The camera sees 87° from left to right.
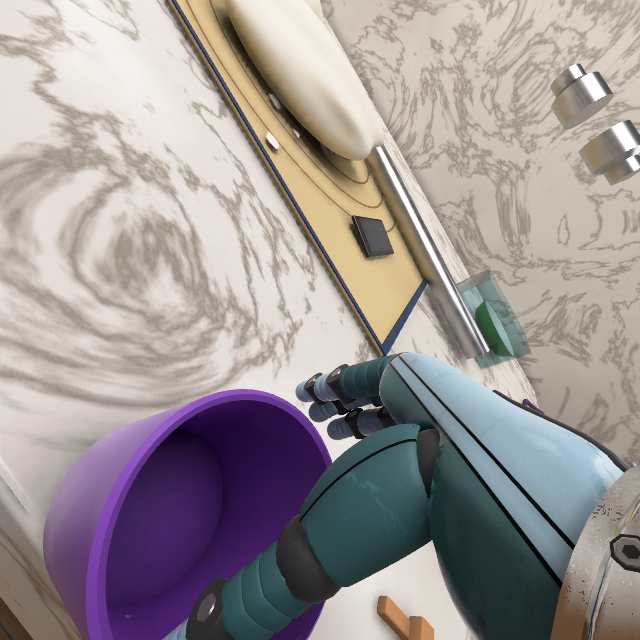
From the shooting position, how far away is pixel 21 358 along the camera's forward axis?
6.46 inches

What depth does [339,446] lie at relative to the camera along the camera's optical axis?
12.66 inches

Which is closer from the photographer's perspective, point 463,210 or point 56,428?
point 56,428

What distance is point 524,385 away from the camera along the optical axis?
1.43m

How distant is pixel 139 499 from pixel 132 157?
255mm

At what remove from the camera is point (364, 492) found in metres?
0.07

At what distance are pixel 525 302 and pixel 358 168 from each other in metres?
1.14

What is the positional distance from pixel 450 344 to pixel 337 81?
1.903ft

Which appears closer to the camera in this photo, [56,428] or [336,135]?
[56,428]

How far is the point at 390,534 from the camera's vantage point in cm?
7.0

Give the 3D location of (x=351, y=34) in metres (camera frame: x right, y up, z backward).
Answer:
(0.135, 1.226, -1.430)

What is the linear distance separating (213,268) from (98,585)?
0.24 meters

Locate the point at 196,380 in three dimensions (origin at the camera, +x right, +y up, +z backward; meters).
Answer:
(-0.086, -0.042, -0.233)

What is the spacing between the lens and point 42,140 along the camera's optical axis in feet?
0.72

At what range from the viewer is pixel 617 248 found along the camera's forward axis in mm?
1305

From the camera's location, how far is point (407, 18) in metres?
1.33

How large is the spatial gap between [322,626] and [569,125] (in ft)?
2.84

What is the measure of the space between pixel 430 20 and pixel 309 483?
5.766ft

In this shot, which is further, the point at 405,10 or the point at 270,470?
the point at 405,10

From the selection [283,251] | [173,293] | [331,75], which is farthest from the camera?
[331,75]

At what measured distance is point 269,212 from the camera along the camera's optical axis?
40.3 cm

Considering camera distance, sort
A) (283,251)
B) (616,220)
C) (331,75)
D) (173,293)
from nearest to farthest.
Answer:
(173,293) < (283,251) < (331,75) < (616,220)

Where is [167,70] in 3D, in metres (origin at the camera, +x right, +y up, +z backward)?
(-0.166, 0.272, -0.363)
